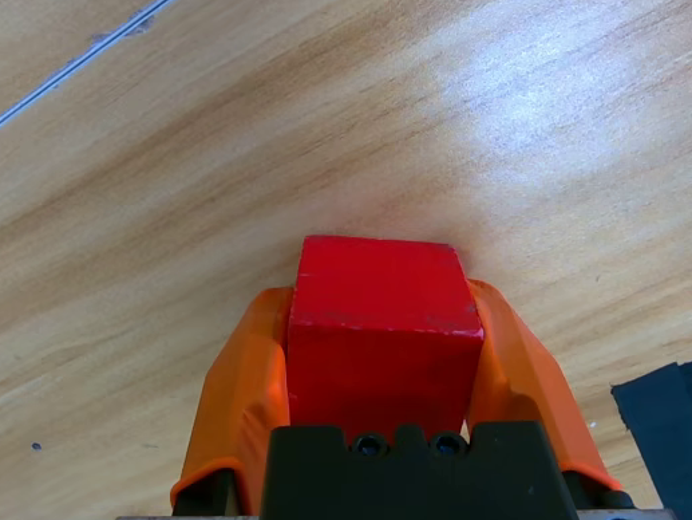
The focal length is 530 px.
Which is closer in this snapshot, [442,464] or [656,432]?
[442,464]

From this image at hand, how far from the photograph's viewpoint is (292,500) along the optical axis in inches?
2.70

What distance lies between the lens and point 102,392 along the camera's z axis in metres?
0.17

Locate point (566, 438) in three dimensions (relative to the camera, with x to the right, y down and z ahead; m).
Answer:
(0.038, 0.031, 0.089)

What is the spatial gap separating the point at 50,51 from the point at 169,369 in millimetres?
96

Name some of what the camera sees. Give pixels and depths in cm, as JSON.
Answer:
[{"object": "red cube", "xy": [380, 337], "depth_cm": 10.8}, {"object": "tape square", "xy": [688, 438], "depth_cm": 17.1}]

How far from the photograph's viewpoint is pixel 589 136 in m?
0.13

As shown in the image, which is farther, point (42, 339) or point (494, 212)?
point (42, 339)

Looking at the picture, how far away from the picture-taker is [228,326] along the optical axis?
158mm

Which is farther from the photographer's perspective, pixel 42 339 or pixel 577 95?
pixel 42 339

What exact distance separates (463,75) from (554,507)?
92 millimetres

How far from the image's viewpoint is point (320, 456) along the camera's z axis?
75 millimetres

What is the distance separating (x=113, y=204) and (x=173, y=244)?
0.02 m

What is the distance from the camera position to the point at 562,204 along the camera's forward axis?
0.443 feet

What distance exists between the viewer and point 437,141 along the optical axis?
5.07 inches

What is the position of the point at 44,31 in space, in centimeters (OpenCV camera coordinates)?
(-6.9, -5.3, 12.1)

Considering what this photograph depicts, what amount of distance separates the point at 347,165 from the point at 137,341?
0.09 m

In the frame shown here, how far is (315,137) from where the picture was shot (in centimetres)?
13.0
